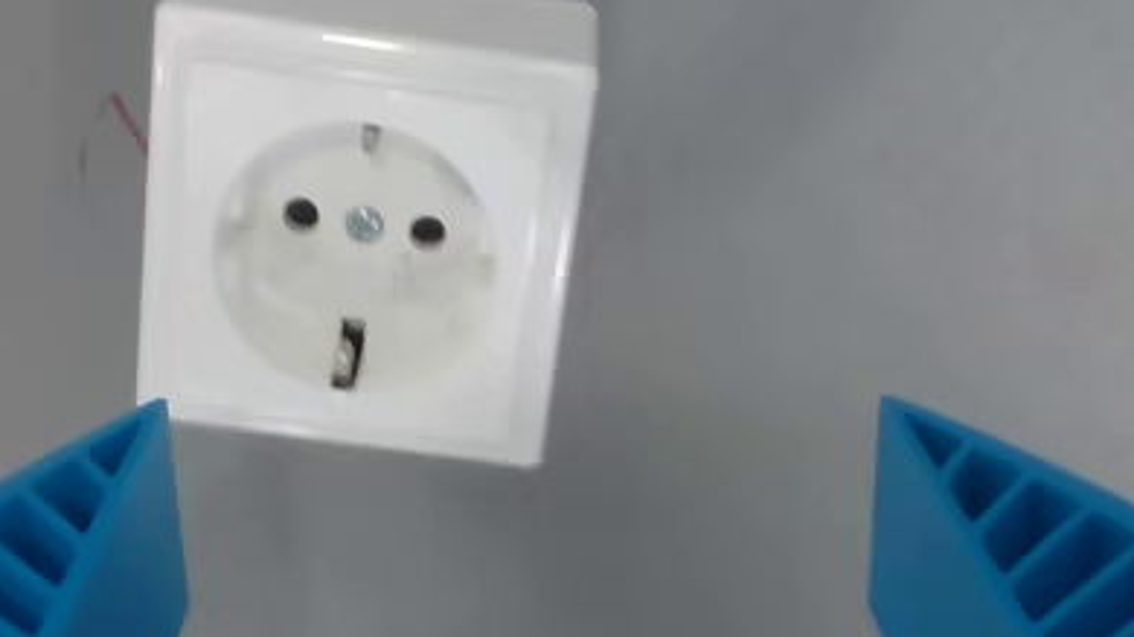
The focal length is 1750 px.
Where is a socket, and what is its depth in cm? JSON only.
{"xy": [370, 132], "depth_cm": 24.1}
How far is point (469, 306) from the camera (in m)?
0.25
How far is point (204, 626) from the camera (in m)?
0.33
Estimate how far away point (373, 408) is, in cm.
25.6
